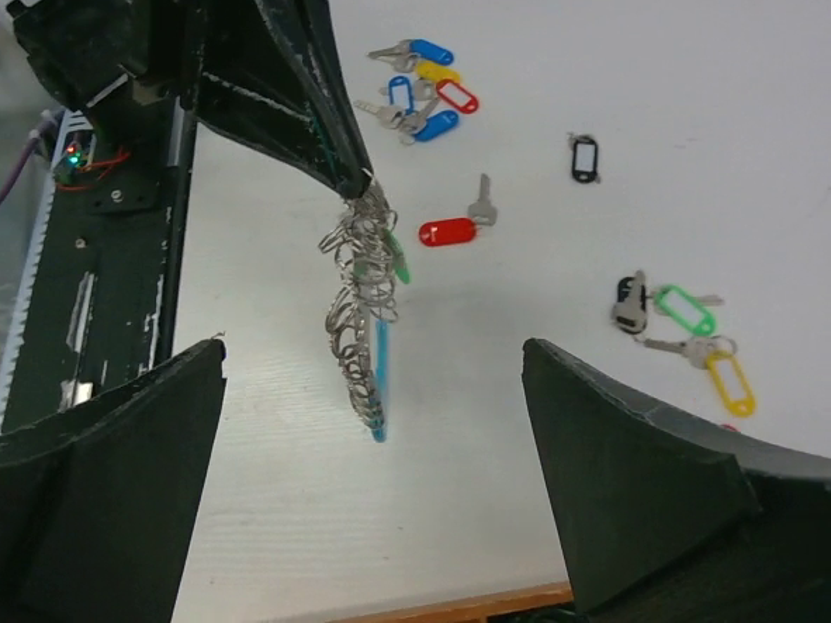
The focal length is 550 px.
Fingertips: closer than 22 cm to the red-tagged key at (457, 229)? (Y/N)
N.
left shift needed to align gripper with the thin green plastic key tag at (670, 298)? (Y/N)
N.
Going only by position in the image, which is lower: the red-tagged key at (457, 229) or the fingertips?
The fingertips.
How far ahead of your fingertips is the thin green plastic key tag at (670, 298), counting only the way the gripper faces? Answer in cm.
17.6
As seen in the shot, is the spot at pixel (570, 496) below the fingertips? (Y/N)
Y.
